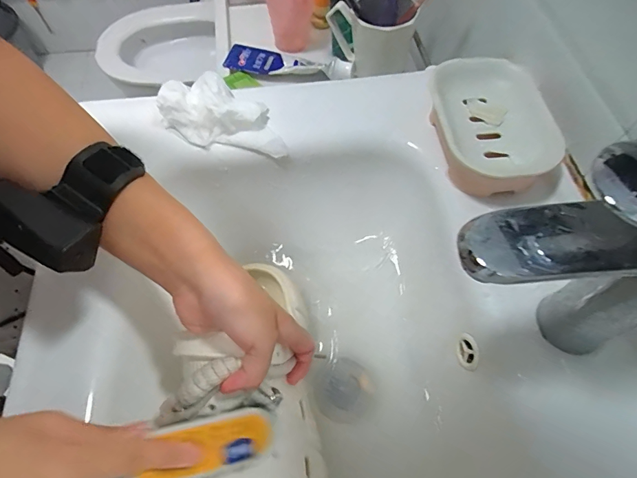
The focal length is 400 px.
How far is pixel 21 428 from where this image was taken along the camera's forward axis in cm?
20.5

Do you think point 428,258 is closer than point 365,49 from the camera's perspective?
Yes

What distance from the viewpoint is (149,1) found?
4.883ft

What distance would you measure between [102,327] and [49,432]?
117 millimetres

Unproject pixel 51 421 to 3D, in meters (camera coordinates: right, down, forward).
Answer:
(-0.146, 0.100, 0.218)

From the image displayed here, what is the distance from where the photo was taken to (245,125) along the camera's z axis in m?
0.396

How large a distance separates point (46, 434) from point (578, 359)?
0.345 m

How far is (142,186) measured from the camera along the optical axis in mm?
273

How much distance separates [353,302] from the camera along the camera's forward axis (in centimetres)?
44.2

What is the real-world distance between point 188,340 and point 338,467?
0.178 m

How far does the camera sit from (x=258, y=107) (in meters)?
0.417

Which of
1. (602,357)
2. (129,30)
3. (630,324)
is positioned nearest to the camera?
(630,324)

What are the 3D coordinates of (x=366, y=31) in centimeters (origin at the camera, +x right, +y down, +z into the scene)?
(6.4, -27.8, 53.3)

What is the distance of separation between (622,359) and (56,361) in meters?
0.423

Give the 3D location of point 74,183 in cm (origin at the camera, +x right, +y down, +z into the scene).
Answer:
(-15.9, -3.6, 26.0)

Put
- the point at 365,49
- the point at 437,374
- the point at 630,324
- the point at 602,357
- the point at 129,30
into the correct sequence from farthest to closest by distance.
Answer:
the point at 129,30 → the point at 365,49 → the point at 437,374 → the point at 602,357 → the point at 630,324

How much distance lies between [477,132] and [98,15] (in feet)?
5.352

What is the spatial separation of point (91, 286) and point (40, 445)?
5.68 inches

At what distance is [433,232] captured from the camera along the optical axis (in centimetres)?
40.7

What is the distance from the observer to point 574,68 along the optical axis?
36.5cm

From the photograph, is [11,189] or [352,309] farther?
[352,309]

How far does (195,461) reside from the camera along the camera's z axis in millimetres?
248
